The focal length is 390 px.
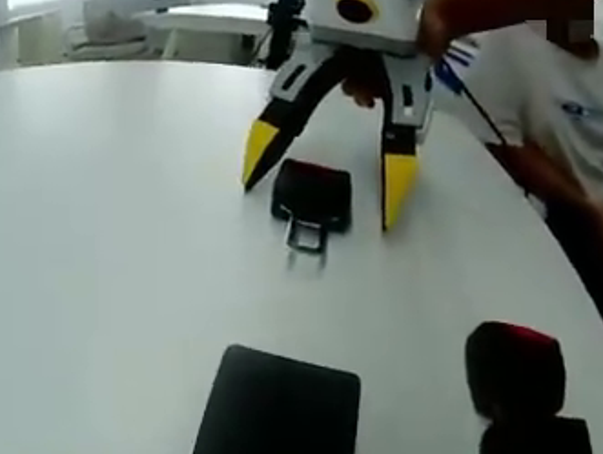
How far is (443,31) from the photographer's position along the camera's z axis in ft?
0.886

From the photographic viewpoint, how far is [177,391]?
13.8 centimetres

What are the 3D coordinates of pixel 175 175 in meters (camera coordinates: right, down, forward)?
(-0.091, -0.040, 0.274)

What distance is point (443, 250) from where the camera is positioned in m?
0.265

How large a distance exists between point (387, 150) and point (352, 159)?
110 millimetres

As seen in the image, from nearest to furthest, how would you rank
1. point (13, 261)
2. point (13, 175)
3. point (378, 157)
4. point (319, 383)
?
1. point (319, 383)
2. point (13, 261)
3. point (13, 175)
4. point (378, 157)

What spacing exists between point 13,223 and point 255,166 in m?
0.168

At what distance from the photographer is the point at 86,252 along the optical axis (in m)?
0.190

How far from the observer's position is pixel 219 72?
57.8 centimetres

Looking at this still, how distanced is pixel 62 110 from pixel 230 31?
1.742m

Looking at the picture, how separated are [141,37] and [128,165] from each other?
2.325 metres

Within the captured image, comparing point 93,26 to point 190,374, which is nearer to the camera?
point 190,374

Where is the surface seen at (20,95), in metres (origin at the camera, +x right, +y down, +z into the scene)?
(-0.380, -0.208, 0.420)

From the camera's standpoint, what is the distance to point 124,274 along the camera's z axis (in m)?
0.183

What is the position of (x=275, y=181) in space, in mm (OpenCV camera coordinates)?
(-16, -29, 242)

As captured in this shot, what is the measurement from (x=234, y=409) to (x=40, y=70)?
71.9cm

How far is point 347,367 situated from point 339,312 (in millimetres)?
33

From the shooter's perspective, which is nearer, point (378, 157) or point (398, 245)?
point (398, 245)

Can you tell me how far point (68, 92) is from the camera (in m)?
0.433

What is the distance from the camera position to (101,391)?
12.8 centimetres

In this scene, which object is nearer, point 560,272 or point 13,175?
point 13,175

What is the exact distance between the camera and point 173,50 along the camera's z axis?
6.098 ft

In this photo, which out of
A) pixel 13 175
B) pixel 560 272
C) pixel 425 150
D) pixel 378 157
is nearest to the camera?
pixel 13 175
